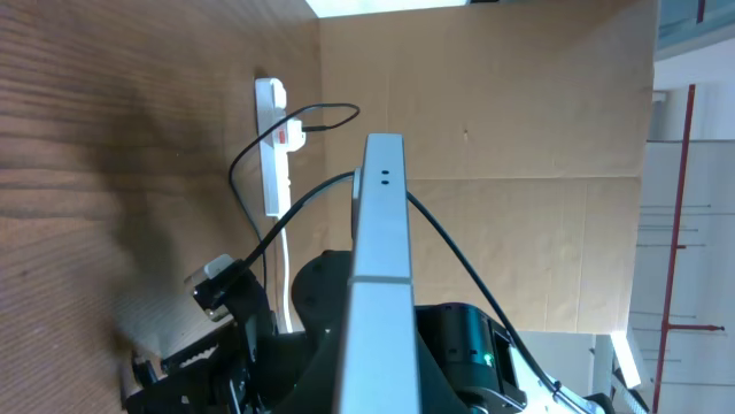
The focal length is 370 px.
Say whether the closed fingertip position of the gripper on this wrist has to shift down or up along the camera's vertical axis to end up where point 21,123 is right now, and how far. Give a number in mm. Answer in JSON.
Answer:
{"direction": "up", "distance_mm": 82}

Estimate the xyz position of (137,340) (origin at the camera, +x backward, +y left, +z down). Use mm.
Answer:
(-300, 190, 108)

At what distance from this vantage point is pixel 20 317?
0.21 m

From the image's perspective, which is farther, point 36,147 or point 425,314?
point 425,314

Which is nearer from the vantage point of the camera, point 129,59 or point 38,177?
point 38,177

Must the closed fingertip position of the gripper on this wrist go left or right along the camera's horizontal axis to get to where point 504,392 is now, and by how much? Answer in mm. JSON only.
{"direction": "right", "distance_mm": 93}

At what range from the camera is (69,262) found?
241mm

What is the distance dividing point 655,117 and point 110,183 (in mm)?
3739

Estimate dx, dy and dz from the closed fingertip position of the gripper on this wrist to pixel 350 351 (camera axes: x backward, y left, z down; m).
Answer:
(0.029, 0.003, -0.008)

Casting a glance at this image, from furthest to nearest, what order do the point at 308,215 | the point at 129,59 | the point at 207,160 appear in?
the point at 308,215, the point at 207,160, the point at 129,59

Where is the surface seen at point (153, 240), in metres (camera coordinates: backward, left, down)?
(-0.322, 0.189, 0.029)

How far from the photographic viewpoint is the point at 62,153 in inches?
9.29

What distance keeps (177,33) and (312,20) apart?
1.950ft

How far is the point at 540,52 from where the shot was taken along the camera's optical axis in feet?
2.85

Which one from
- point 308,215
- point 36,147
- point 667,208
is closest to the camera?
point 36,147

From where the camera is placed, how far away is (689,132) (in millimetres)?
2740

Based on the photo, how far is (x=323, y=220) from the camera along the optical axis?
97.5 centimetres

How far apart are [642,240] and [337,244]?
9.819 feet

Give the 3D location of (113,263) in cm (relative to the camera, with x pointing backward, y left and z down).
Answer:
(-27.7, 19.3, 4.2)

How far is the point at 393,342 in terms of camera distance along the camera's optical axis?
68 mm

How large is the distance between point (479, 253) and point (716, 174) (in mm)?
3008

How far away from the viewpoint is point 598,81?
0.86 metres

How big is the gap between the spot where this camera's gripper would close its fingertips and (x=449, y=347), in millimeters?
186

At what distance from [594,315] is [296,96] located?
0.91 m

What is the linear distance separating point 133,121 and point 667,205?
3.62 m

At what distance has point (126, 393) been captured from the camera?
0.946ft

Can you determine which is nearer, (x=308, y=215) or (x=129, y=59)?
(x=129, y=59)
